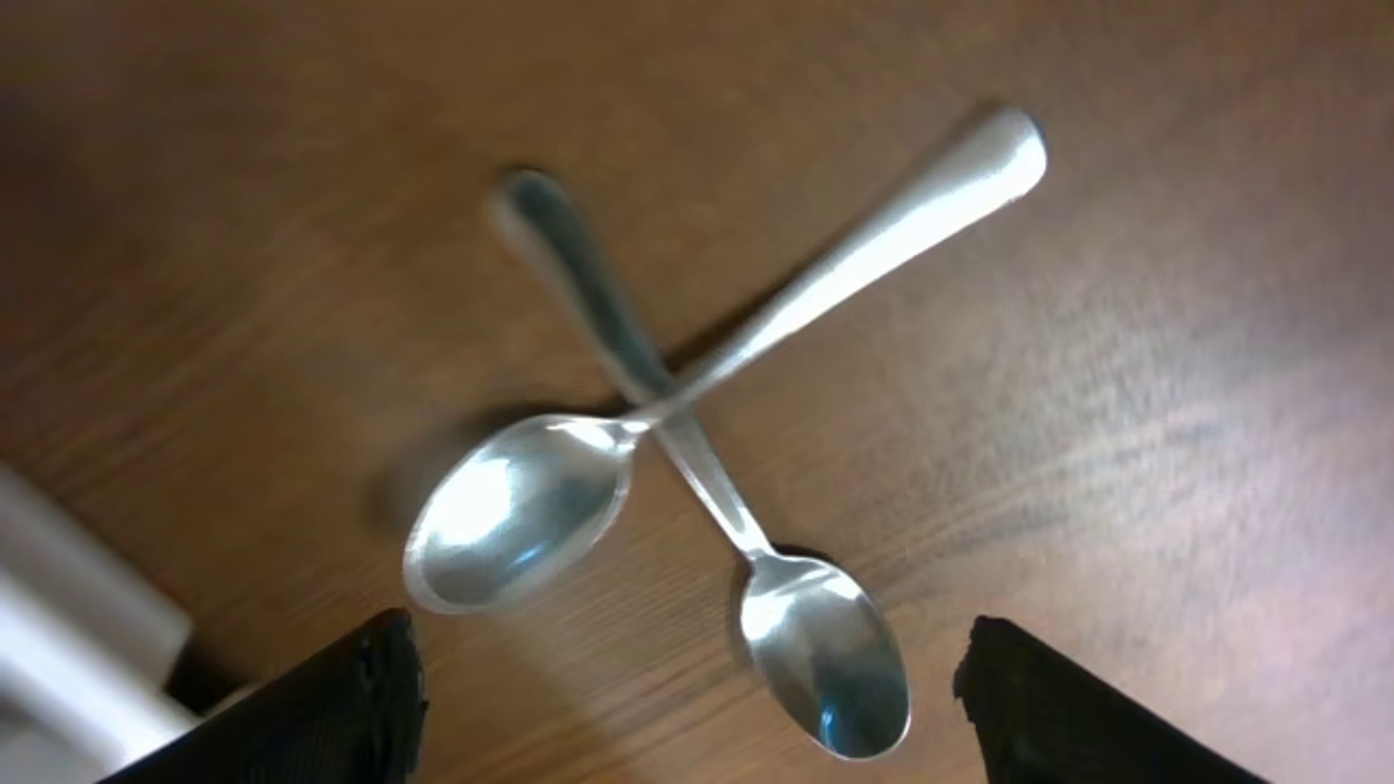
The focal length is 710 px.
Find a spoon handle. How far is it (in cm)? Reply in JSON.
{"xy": [981, 175], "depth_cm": 17.6}
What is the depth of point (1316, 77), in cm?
17.4
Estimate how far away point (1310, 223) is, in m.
0.186
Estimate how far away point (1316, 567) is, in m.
0.225
